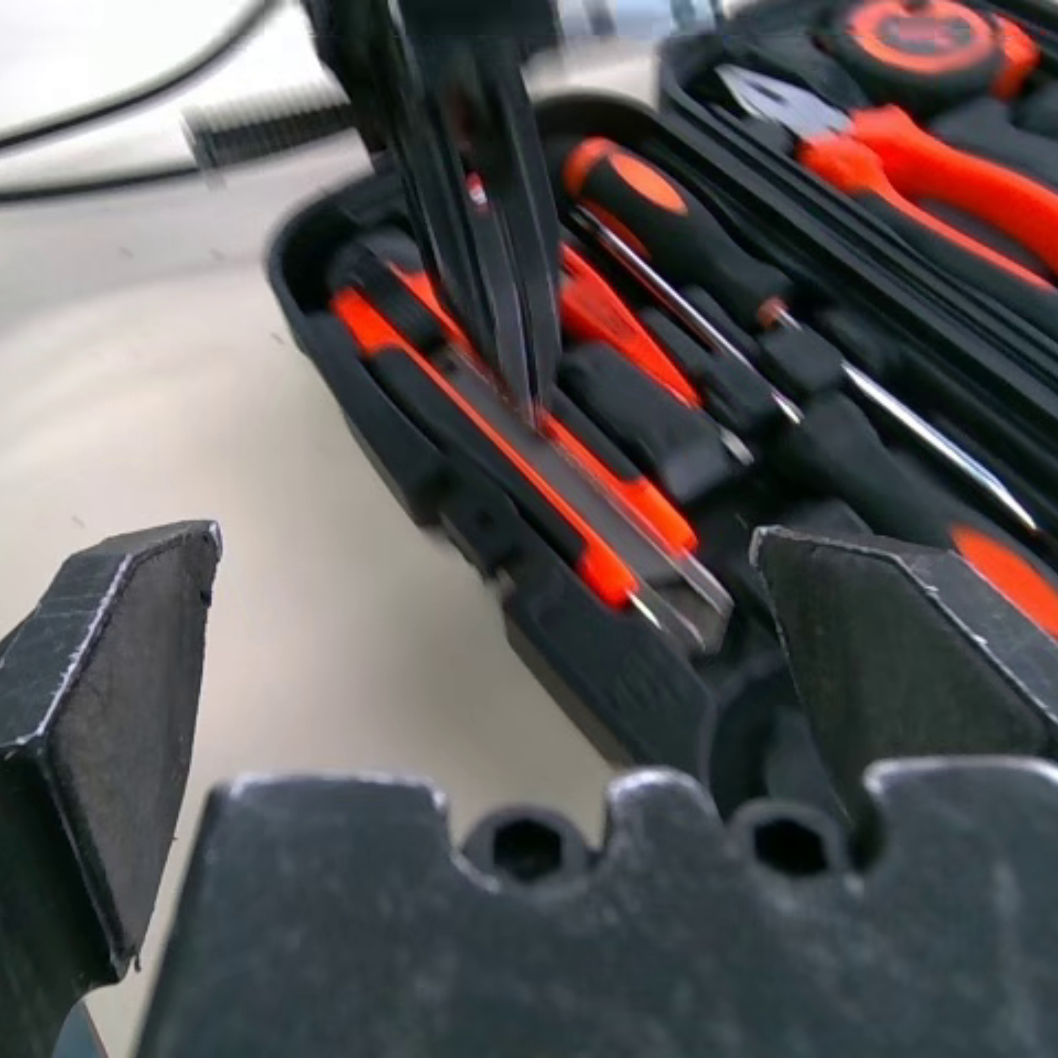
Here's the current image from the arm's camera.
Question: Jaw opening for the handle near (657, 219)?
a: 0.023 m b: 0.046 m
Answer: a

